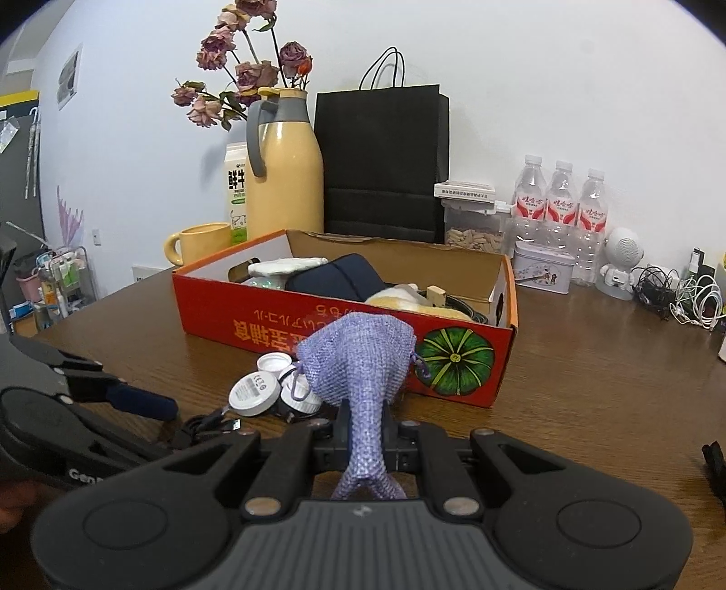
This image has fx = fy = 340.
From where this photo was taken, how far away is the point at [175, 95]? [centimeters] 54.4 cm.
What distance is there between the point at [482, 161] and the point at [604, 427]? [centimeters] 54.4 cm.
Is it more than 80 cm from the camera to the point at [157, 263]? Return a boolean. True
